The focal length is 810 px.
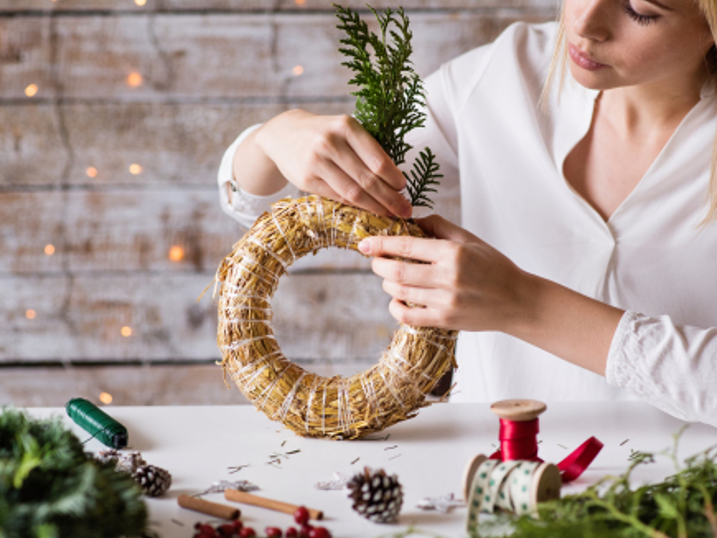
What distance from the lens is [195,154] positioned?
81.6 inches

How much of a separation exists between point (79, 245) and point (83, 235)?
0.09 ft

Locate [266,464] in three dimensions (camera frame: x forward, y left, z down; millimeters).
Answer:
(1041, 116, 248)

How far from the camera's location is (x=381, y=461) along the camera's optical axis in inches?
41.3

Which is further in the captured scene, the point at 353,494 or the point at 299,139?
the point at 299,139

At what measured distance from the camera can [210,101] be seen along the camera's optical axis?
2.05 m

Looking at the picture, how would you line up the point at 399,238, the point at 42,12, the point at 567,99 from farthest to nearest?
the point at 42,12
the point at 567,99
the point at 399,238

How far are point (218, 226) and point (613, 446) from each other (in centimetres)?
129

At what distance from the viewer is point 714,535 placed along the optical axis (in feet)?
2.11

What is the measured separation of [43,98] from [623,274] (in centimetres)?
148

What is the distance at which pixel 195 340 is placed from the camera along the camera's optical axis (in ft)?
7.10

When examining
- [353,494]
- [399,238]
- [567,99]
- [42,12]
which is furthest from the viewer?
[42,12]

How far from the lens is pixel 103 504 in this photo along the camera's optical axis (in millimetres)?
687

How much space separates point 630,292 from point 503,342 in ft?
0.83

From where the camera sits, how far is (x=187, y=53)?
80.2 inches

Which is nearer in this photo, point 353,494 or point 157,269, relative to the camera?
point 353,494

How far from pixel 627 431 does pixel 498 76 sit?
0.73m

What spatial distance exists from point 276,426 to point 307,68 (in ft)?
3.64

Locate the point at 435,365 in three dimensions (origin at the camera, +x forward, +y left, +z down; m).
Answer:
(1.10, -0.11, 0.13)

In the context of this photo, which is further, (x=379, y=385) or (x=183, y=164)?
(x=183, y=164)

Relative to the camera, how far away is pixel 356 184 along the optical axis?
1103mm

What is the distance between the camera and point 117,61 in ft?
6.73

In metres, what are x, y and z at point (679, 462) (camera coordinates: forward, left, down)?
(0.99, -0.40, 0.24)
